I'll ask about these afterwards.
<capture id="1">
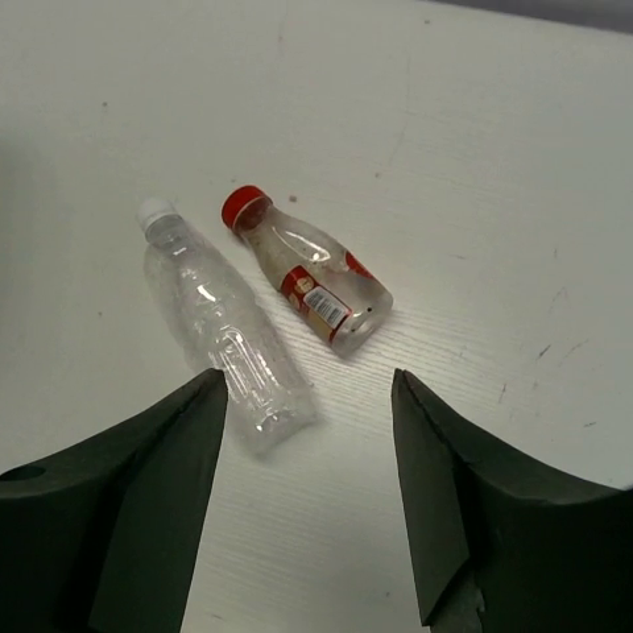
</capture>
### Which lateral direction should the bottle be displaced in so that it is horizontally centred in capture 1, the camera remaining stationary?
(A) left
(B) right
(B) right

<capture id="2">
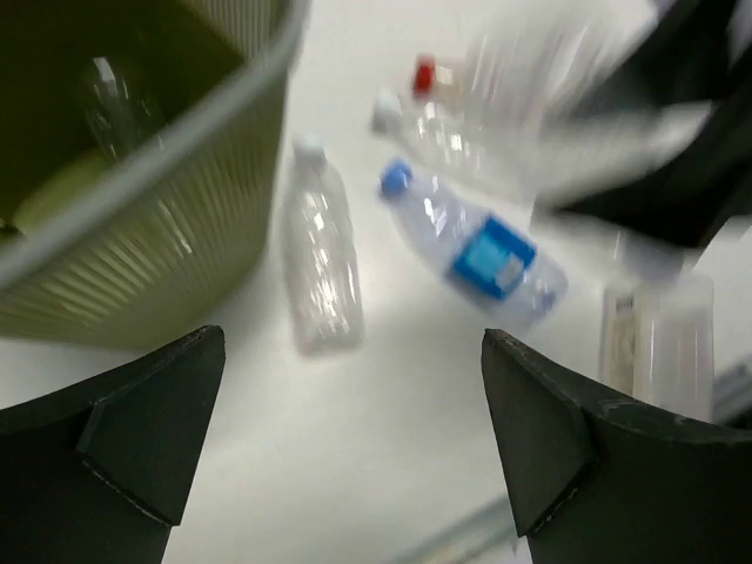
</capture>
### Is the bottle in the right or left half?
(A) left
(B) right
(B) right

